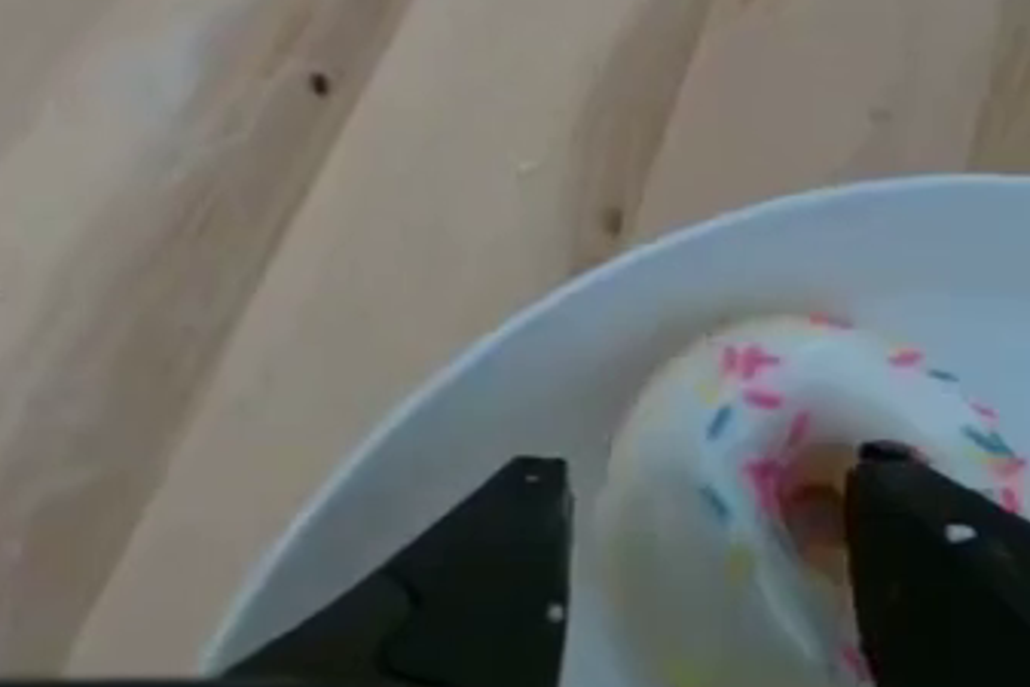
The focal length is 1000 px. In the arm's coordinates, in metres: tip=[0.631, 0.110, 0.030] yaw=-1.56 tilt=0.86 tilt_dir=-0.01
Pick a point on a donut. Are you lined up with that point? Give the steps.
Donut: pixel (753, 416)
Where the gripper would land if lowered vertically: (708, 480)
Gap right in the picture ≈ 0.004 m
Gap up in the picture ≈ 0.004 m
Picture right, in the arm's axes = (cos(yaw), sin(yaw)) = (cos(-1.56), sin(-1.56)) = (0.011, -1.000)
Picture up, in the arm's axes = (-sin(yaw), cos(yaw)) = (1.000, 0.011)
Move = gap right · picture right + gap up · picture up = 0.004 · (0.011, -1.000) + 0.004 · (1.000, 0.011) = (0.004, -0.004) m
Goal = tip + move = (0.631, 0.110) + (0.004, -0.004) = (0.635, 0.106) m
Length of the move = √(0.004² + (-0.004)²) = 0.006 m
Lined up (within 0.02 m)? 0.006 < 0.02, so yes
